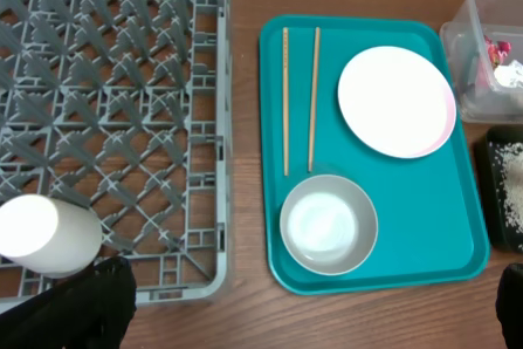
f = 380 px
Q1. Could you estimate how far the white plate @ x=396, y=100 is from the camera, in cm? Round it. Leave out the unit.
A1. 59

Q2. Find the true width of the white plate @ x=396, y=100. Report lengths in cm. Round it. Leave out the unit.
A2. 19

Q3. Between the white cup @ x=42, y=231 and the wooden chopstick @ x=315, y=66, which is further from where the shot was taken?
A3. wooden chopstick

